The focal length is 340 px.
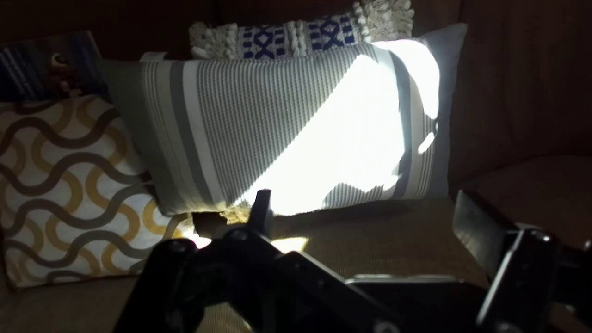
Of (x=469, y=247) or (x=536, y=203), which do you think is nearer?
(x=469, y=247)

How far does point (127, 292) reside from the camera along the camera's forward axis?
29.35 inches

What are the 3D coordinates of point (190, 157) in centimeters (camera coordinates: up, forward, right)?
(1.9, 61.6, -19.6)

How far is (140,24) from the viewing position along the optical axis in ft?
2.32

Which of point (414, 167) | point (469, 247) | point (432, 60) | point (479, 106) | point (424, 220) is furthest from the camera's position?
point (479, 106)

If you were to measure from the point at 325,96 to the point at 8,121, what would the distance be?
654 millimetres

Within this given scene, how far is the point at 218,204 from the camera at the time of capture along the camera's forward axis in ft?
2.21

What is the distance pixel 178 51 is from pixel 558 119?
956 mm

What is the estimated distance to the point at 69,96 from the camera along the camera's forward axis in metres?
0.77

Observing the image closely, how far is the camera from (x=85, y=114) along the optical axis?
0.69 metres

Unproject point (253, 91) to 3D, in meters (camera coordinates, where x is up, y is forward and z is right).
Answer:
(0.124, 0.554, -0.072)

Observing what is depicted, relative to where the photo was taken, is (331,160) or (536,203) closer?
(331,160)

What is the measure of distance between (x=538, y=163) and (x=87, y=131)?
110.2 cm

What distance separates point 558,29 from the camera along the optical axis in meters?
0.79

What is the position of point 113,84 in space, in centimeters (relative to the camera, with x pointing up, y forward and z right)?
(14.5, 59.2, -32.2)

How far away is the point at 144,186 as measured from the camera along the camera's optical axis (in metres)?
0.73

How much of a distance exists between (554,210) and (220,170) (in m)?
0.77

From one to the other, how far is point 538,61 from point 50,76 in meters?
1.13

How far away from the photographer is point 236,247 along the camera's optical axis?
0.361 feet

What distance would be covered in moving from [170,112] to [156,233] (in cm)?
29.8

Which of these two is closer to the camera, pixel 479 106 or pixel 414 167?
pixel 414 167

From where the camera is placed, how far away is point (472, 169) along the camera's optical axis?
0.94 m

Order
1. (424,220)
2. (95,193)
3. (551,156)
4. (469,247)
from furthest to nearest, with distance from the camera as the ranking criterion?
(551,156)
(424,220)
(95,193)
(469,247)
